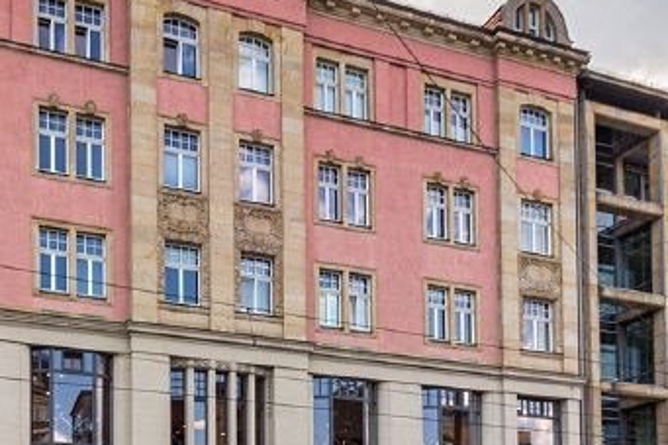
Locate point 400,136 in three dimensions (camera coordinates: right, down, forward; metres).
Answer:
(2.16, -2.81, 43.26)

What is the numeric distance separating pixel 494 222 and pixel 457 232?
58.6 inches

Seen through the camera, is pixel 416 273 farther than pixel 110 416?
Yes

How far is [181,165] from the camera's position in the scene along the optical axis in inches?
1515

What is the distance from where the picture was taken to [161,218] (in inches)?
1482

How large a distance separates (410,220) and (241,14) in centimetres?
864

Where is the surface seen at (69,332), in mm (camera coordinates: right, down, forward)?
(-7234, 2999, 35718)

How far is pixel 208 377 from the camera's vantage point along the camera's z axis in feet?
123

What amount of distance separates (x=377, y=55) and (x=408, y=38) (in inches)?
54.9

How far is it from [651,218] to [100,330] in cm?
2204

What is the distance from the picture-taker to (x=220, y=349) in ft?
124

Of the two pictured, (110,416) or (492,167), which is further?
(492,167)

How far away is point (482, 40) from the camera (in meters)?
45.6

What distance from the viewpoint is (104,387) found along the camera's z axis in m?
36.3

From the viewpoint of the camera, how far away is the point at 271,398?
38.6 meters

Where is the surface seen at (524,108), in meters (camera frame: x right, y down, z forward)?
(6.58, -3.94, 46.33)

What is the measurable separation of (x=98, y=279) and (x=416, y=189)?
11679mm

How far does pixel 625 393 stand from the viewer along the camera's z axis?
46.4 meters

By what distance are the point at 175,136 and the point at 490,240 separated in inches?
473

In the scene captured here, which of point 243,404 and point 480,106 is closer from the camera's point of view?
point 243,404

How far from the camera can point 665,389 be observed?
47.0m
